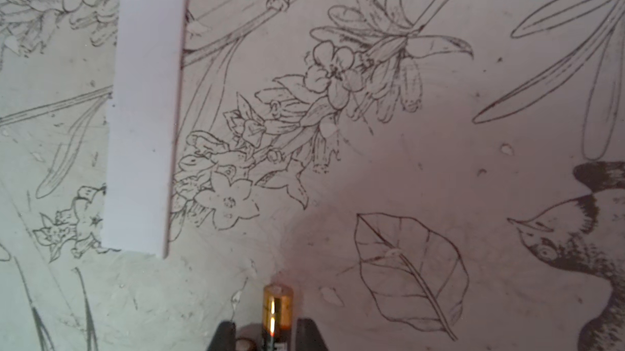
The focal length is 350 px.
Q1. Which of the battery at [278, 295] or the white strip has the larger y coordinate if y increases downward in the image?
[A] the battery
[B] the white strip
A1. [A] the battery

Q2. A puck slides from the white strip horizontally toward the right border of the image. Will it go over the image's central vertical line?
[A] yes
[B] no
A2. [A] yes

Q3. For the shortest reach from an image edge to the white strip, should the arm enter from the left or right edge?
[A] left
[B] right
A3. [A] left

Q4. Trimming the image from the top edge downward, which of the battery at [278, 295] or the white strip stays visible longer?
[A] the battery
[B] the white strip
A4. [A] the battery

